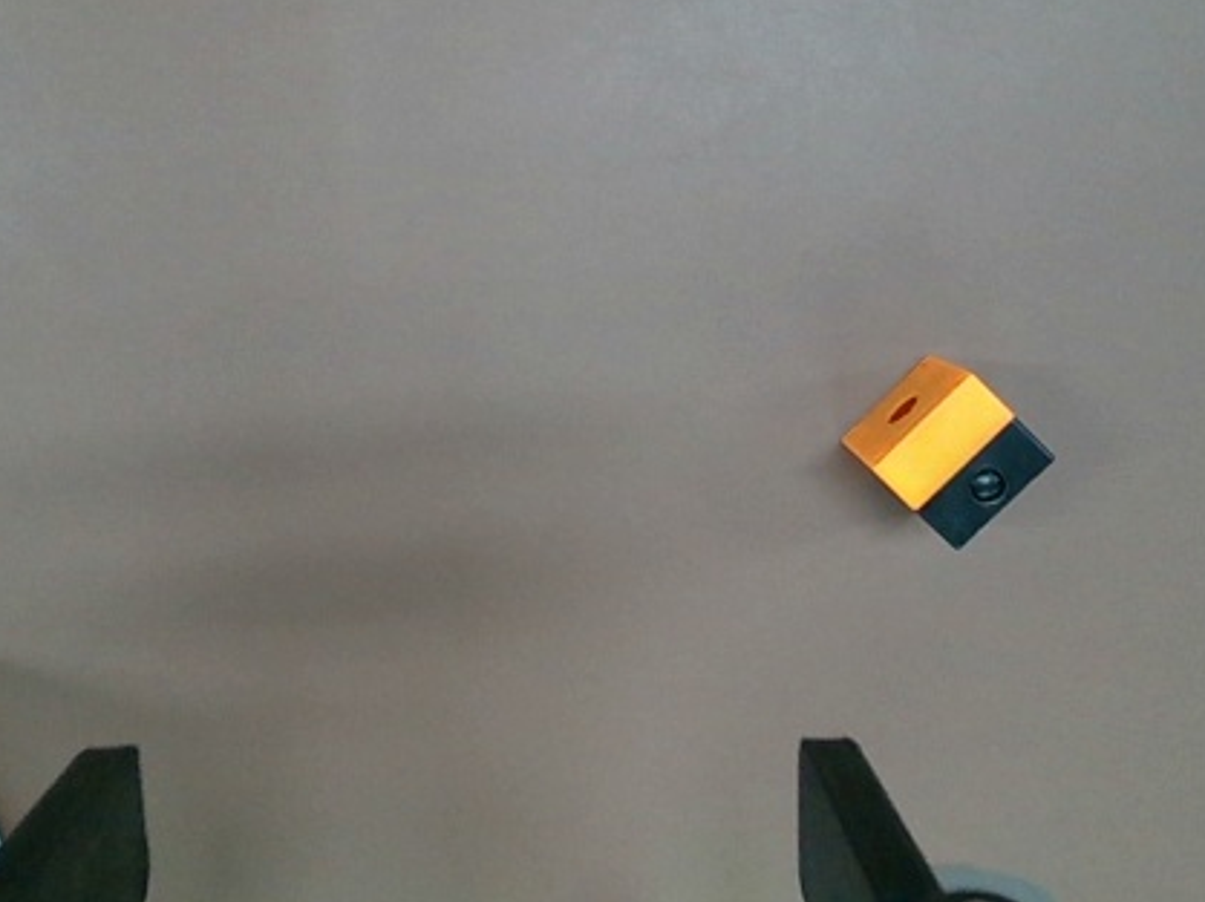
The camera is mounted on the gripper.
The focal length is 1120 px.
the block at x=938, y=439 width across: 3 inches
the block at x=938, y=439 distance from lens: 23 inches
